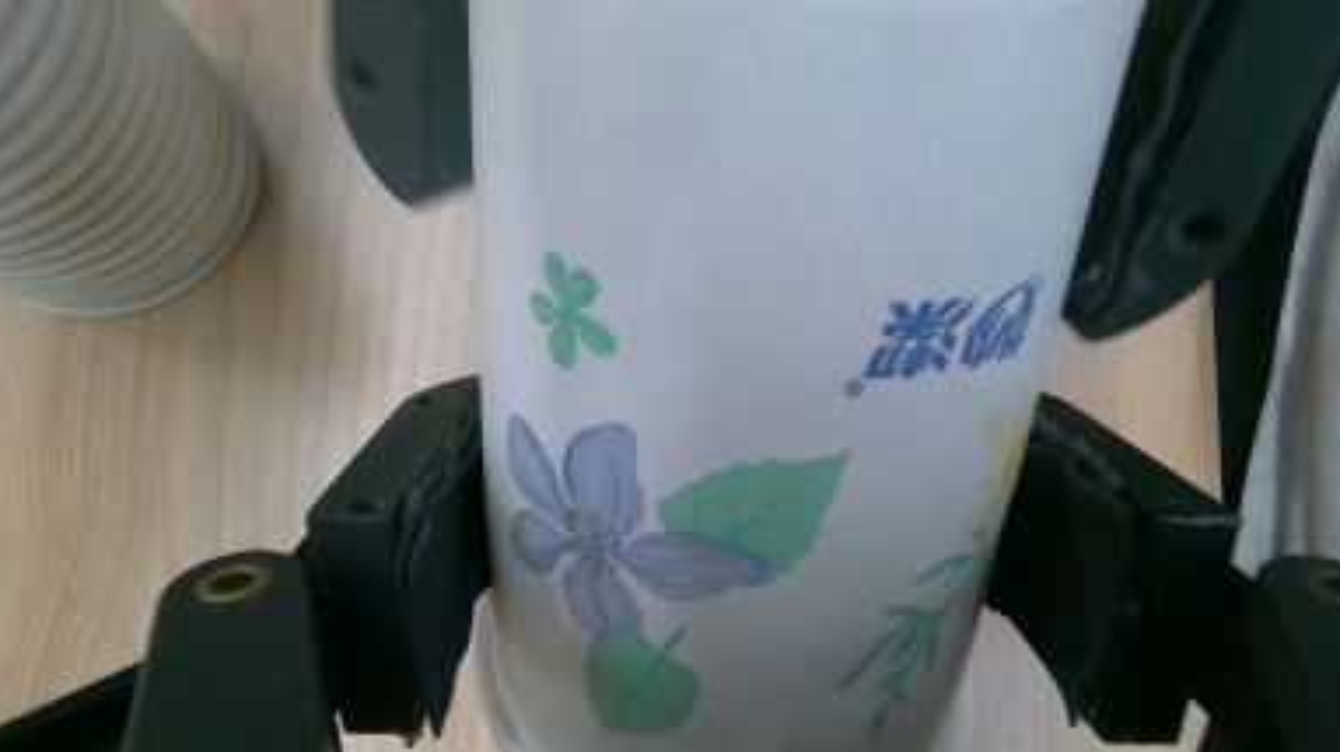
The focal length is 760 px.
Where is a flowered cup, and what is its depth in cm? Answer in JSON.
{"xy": [788, 173], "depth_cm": 5.4}
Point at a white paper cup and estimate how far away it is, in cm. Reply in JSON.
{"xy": [82, 131], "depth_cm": 13.1}
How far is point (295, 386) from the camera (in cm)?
17.9
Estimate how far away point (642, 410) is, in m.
0.07
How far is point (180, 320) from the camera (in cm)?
18.0
